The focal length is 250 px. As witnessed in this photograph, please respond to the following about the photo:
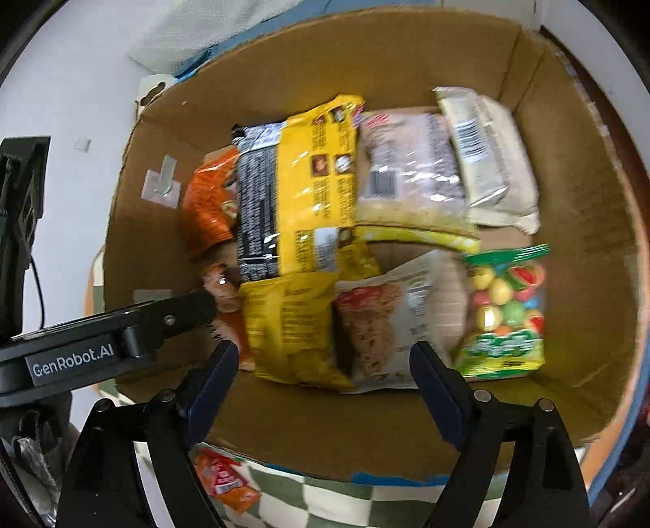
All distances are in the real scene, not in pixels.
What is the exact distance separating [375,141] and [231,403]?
19.9 cm

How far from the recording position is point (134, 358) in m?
0.068

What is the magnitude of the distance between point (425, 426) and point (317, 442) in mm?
58

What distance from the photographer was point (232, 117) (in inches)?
7.53

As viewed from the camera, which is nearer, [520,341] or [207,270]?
[520,341]

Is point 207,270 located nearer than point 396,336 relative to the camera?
No

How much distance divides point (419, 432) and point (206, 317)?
0.423ft

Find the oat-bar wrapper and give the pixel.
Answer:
(378, 321)

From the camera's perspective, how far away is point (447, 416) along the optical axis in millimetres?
69

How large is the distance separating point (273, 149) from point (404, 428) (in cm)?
20.4

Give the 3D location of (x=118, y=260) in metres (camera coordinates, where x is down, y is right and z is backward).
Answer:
(-0.012, -0.172, -0.160)

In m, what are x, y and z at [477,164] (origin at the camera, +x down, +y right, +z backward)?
(-0.070, 0.099, -0.126)

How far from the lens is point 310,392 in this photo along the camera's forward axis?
0.552ft

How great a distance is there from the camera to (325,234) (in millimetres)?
165

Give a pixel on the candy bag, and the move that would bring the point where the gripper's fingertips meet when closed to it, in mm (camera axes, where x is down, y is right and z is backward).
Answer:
[503,309], offset (-15, 115, 1)

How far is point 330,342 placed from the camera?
0.159m

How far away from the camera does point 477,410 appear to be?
0.063m

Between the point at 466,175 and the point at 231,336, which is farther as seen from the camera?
the point at 231,336

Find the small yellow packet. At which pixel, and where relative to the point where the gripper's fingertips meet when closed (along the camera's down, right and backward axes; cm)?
(292, 325), offset (-0.5, -1.9, -2.5)

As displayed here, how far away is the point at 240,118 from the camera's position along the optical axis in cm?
19.3
